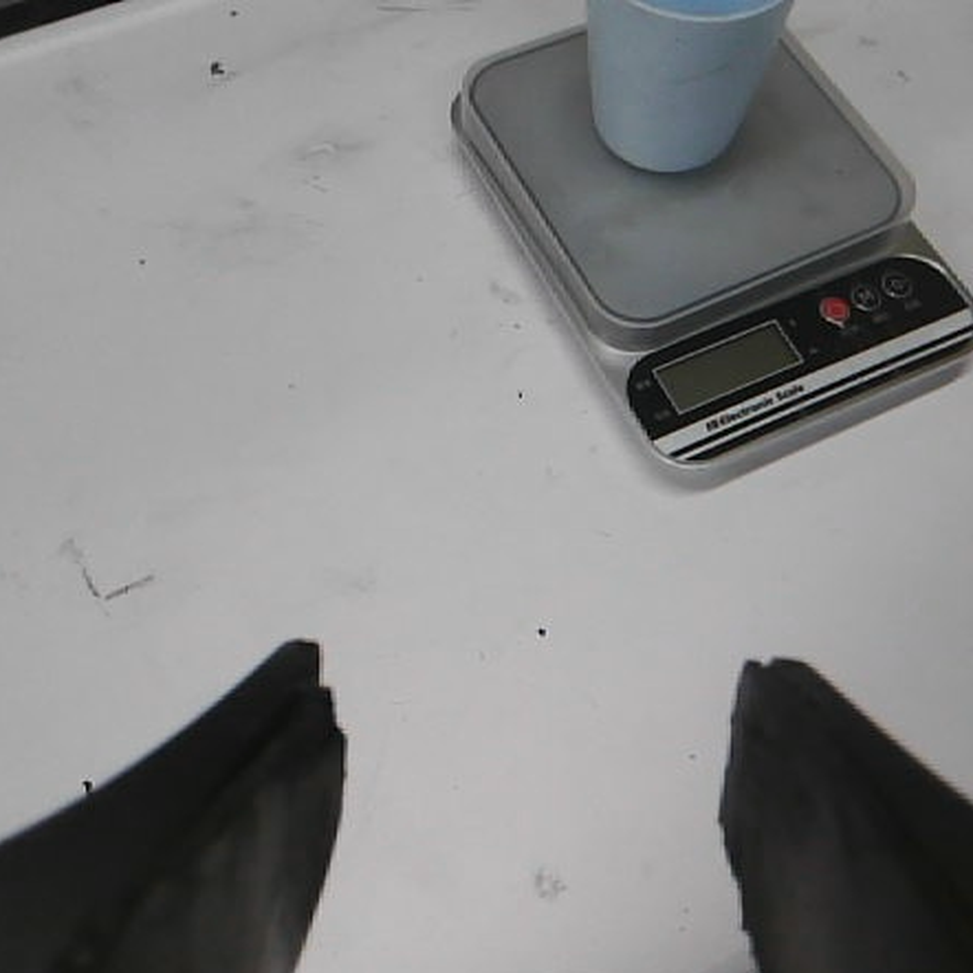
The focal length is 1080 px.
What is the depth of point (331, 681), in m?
0.36
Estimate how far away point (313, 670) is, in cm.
11.1
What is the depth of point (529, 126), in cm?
42.8
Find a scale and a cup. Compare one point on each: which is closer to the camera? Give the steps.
Scale: at (729, 219), depth ≈ 41.3 cm
Cup: at (681, 78), depth ≈ 36.8 cm
Comparison: 36.8 < 41.3
Closer: cup
